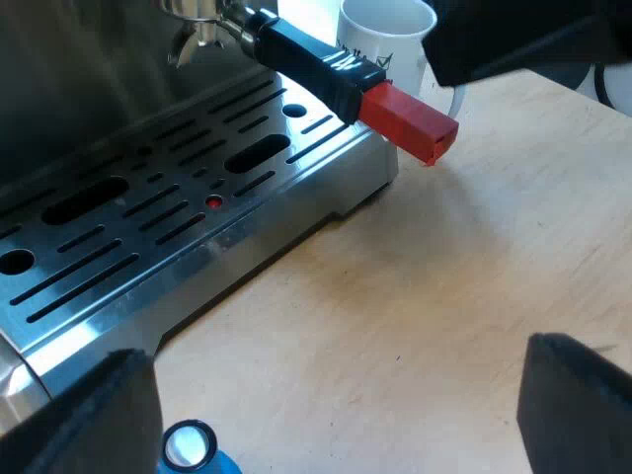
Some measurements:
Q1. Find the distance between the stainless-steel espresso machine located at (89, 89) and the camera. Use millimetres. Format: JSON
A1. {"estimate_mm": 374}

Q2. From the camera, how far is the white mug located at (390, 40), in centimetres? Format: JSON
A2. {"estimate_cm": 47.0}

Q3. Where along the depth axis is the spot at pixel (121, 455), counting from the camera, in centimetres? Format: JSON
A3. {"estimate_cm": 10.0}

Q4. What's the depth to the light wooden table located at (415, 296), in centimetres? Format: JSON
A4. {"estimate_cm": 41.3}

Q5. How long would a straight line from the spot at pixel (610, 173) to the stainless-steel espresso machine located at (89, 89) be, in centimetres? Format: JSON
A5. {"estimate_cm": 42.9}

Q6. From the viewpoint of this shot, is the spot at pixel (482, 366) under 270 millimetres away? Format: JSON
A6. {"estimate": false}

